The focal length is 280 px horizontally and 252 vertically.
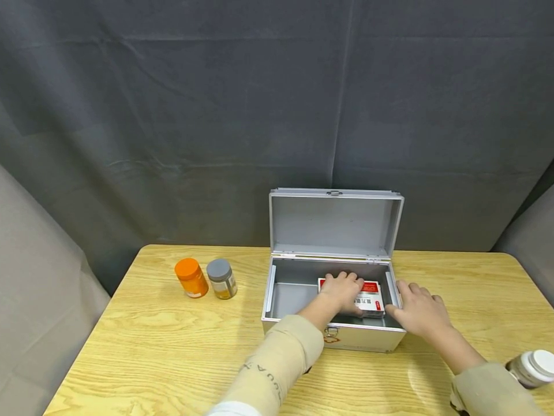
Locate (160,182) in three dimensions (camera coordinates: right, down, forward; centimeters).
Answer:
(-27.1, -6.4, 65.6)

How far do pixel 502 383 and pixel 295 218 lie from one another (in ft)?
1.340

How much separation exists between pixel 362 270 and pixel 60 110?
68.6 centimetres

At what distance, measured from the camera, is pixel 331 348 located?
565 millimetres

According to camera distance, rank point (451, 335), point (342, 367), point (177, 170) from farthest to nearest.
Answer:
point (177, 170), point (342, 367), point (451, 335)

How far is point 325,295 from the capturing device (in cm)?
49.6

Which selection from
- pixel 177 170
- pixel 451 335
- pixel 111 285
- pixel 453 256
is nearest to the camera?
pixel 451 335

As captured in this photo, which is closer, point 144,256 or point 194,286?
point 194,286

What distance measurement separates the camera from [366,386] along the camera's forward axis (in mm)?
506

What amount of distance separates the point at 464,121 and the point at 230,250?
61.6 cm

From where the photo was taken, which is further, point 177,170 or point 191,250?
point 191,250

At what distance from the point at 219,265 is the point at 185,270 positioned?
0.245 feet

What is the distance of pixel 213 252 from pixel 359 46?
61.9 cm

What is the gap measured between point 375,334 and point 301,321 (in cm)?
22.7

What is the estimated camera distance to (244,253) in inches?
30.33

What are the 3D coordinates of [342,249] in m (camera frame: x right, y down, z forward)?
(0.140, 0.099, 0.609)

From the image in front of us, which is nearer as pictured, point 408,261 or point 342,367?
point 342,367

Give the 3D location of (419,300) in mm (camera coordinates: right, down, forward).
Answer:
(246, 178, 487)

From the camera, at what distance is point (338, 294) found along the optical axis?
0.500 metres

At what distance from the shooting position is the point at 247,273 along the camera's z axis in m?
0.721

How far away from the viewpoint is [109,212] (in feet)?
2.265

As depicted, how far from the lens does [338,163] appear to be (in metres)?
0.603

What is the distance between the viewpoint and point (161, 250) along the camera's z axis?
80.2 centimetres
